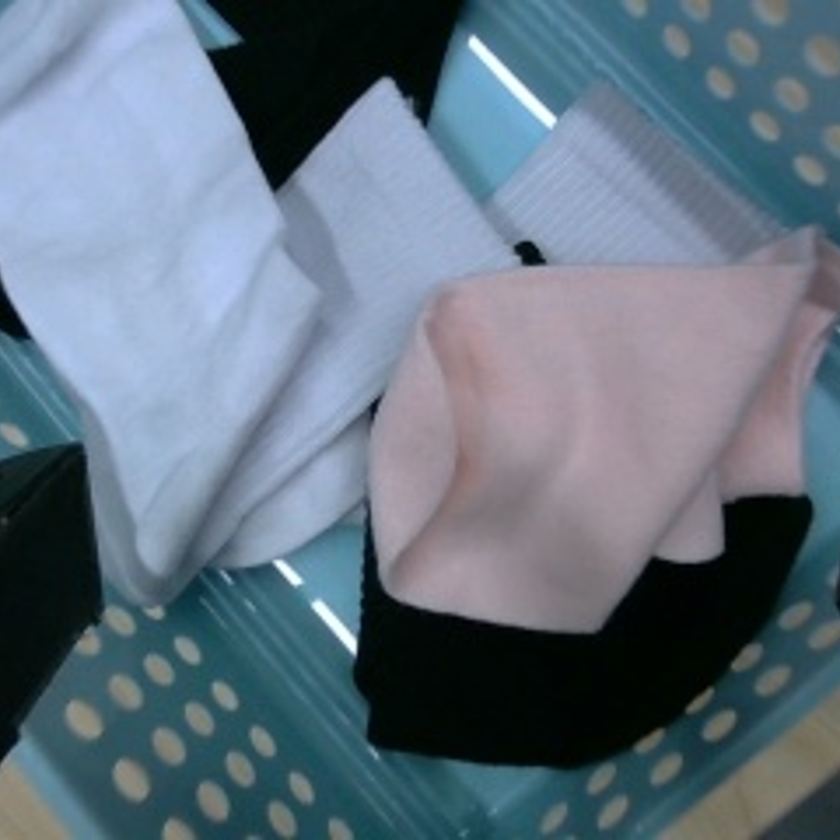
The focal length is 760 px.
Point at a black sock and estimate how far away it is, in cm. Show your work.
Location: (533, 684)
Endpoints: (360, 661), (764, 623)
Size in the image = sqrt((764 - 360)**2 + (661 - 623)**2) = 406 px
True size ~ 9.8 cm
Distance from the camera = focal length * true size / size in the image = 760 * 9.8 / 406 = 18.3 cm
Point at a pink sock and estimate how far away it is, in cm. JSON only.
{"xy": [586, 421], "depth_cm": 16.7}
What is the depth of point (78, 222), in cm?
21.5
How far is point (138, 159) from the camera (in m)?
0.214
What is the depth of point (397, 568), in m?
0.168
